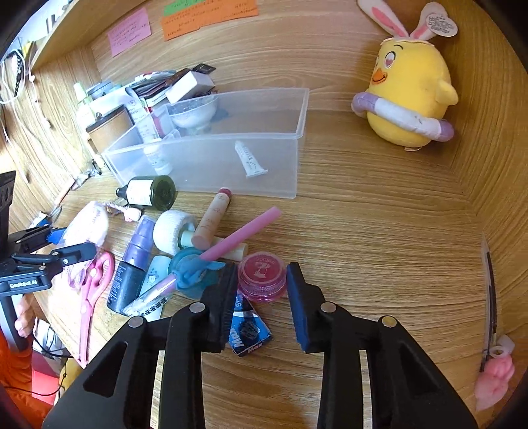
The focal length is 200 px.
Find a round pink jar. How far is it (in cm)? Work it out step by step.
Position in the image: (262, 280)
Edge pixels: (261, 251), (263, 302)
Apparent size = √((263 − 261)² + (302 − 251)²) = 51 px
True size ≈ 3.3 cm
Distance = focal length × true size / apparent size = 200 × 3.3 / 51 = 12.9 cm
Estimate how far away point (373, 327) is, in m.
0.06
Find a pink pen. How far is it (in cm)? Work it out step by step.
Position in the image: (238, 238)
Edge pixels: (204, 260), (279, 210)
Apparent size = √((279 − 204)² + (260 − 210)²) = 90 px
True size ≈ 6.4 cm
Distance = focal length × true size / apparent size = 200 × 6.4 / 90 = 14.2 cm
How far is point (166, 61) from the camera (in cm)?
31.8
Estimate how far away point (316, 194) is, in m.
0.20
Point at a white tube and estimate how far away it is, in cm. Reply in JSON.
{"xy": [250, 160], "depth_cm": 17.7}
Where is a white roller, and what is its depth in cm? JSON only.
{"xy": [173, 231], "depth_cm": 15.2}
